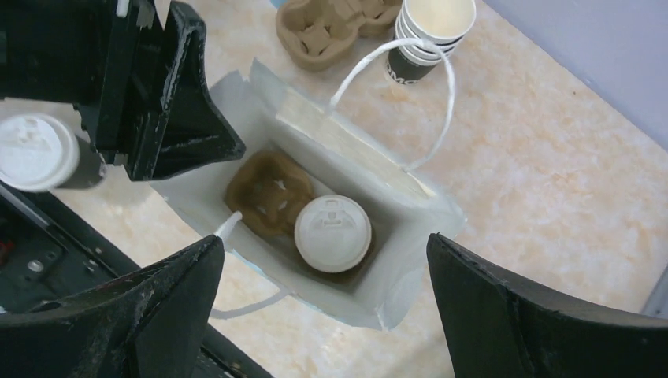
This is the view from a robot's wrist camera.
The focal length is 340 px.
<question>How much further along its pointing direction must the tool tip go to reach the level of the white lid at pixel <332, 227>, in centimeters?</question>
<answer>14.1</answer>
